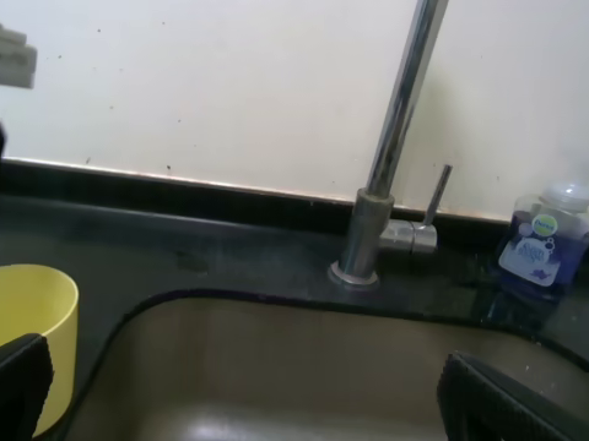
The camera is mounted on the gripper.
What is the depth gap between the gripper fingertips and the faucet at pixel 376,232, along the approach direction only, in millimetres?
277 millimetres or so.
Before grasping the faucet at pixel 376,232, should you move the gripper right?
yes
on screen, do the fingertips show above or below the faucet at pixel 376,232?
In the image, the fingertips are below the faucet at pixel 376,232.
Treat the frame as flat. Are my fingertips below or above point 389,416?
The fingertips appear above point 389,416 in the frame.
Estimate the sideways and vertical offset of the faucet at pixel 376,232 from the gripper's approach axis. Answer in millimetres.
Go 125 millimetres right and 122 millimetres down.
